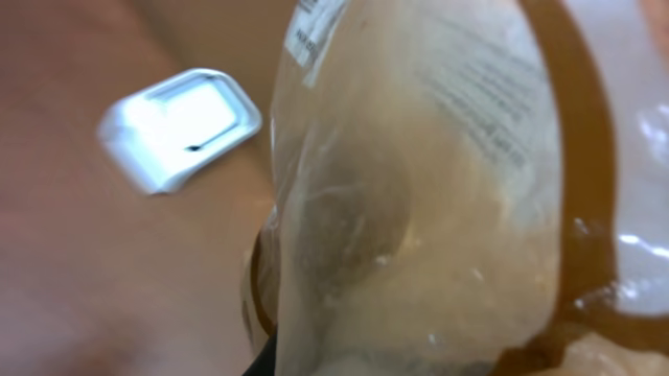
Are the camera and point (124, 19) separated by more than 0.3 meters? yes
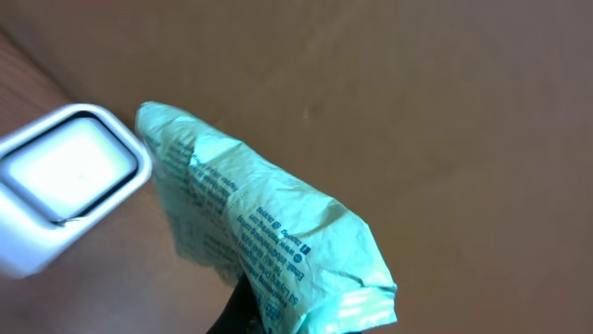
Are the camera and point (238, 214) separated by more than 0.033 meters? yes
